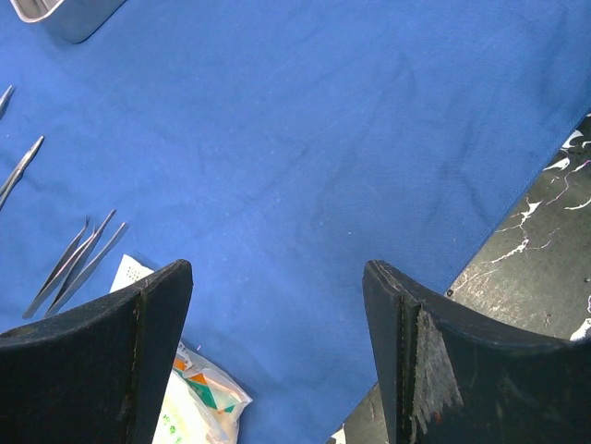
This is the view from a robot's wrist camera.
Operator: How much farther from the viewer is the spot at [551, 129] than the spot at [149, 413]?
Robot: Around 132 millimetres, I think.
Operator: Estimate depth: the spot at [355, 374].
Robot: It's 250 millimetres away.
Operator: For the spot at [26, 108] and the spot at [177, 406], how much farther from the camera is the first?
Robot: 146 millimetres farther.
